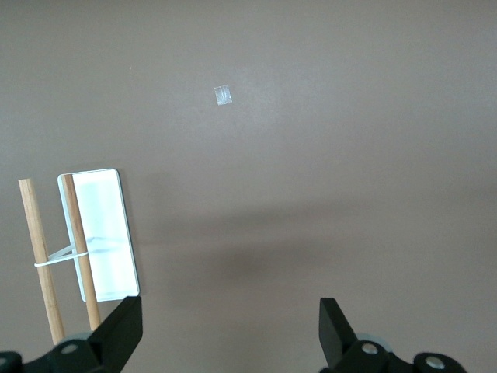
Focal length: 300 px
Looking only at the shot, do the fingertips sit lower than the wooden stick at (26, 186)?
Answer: Yes
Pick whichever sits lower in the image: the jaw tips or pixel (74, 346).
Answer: Pixel (74, 346)
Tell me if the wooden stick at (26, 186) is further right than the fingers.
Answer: No
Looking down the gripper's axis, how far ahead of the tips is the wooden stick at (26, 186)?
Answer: 23.4 cm
